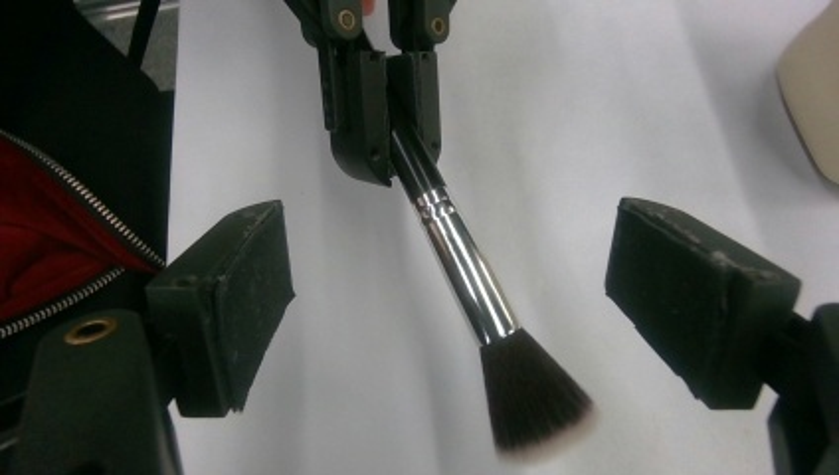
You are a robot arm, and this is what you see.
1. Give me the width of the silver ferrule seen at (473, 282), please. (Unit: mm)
About 11 millimeters
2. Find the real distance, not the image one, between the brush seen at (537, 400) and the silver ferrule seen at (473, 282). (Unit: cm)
About 3.4 centimeters
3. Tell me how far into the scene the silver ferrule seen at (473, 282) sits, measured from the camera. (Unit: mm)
About 119 millimeters
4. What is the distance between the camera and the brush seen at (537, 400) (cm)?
About 10.6 centimeters
